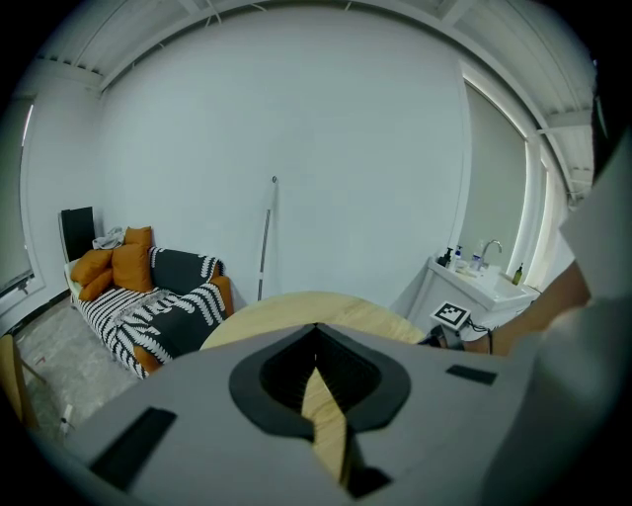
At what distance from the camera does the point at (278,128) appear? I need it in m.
0.626 m from the camera.
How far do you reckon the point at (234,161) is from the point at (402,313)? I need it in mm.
About 1463 mm.
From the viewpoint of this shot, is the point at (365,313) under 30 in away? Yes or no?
Yes
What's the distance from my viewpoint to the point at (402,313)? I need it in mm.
Depth: 963 mm.
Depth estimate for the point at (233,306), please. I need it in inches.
I'd estimate 37.5 in.
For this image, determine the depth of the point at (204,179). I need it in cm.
Maybe 70.0 cm.
